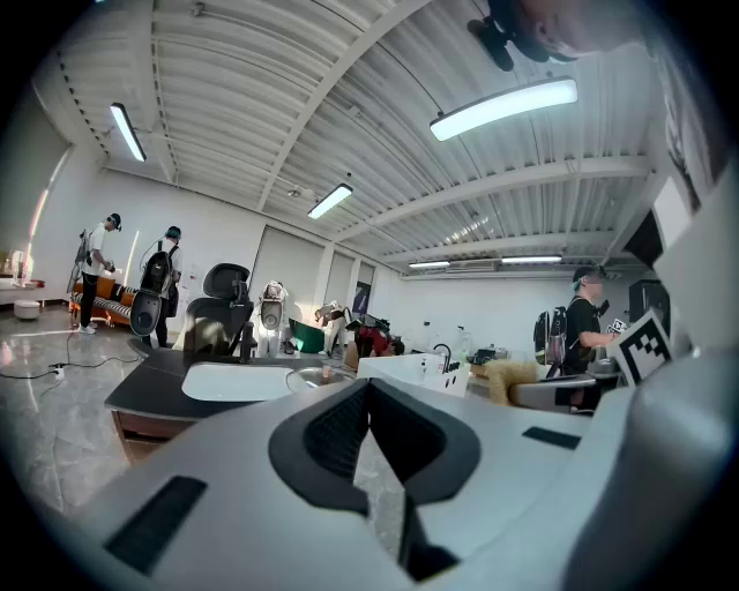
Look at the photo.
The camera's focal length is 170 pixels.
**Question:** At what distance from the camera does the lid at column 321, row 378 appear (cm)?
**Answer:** The lid at column 321, row 378 is at a depth of 69.6 cm.

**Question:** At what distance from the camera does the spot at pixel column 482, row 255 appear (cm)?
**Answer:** The spot at pixel column 482, row 255 is at a depth of 385.1 cm.

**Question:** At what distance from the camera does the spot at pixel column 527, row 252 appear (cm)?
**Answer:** The spot at pixel column 527, row 252 is at a depth of 307.5 cm.

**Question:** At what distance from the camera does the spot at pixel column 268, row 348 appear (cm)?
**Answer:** The spot at pixel column 268, row 348 is at a depth of 259.9 cm.

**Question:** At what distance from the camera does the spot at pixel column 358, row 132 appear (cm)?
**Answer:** The spot at pixel column 358, row 132 is at a depth of 151.4 cm.

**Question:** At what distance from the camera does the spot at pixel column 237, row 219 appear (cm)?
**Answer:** The spot at pixel column 237, row 219 is at a depth of 295.8 cm.

